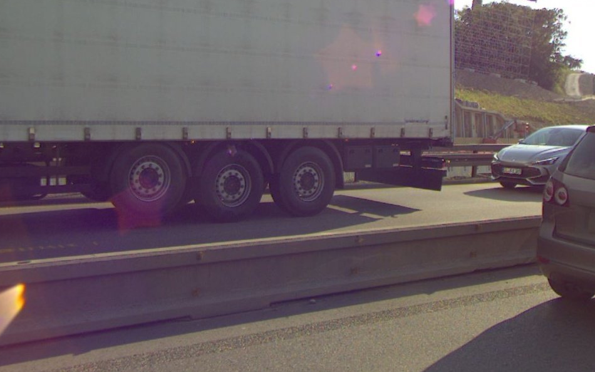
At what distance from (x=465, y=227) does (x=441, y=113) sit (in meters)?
5.12

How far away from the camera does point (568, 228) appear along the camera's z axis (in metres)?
3.87

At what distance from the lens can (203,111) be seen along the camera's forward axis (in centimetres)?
847

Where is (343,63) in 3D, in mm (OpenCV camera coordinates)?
(740, -1882, 9744)

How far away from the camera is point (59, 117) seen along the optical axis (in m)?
7.39

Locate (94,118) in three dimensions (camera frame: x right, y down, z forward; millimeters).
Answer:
(-2568, -820, 7684)

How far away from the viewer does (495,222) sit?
4404 millimetres

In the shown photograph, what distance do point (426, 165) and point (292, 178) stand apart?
3.08 meters

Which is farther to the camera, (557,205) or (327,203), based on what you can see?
(327,203)

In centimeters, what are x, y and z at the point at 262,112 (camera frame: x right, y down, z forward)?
(-53, -105, 903)

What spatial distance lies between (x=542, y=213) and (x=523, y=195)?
0.17 meters

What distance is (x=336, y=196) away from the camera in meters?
11.2

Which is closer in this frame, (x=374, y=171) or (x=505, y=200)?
(x=505, y=200)

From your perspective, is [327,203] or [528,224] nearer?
[528,224]

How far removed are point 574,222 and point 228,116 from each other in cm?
561

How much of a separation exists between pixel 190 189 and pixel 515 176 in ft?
23.9

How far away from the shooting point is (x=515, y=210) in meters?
4.39

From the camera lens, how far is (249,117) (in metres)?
8.87

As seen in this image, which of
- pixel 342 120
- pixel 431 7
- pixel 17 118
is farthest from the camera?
pixel 431 7

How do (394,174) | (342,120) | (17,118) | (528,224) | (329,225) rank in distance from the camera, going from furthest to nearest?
(394,174) > (342,120) > (329,225) > (17,118) > (528,224)

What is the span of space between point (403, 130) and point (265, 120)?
2721 millimetres

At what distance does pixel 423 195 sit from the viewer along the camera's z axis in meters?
12.0

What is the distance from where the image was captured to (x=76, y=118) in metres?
7.52
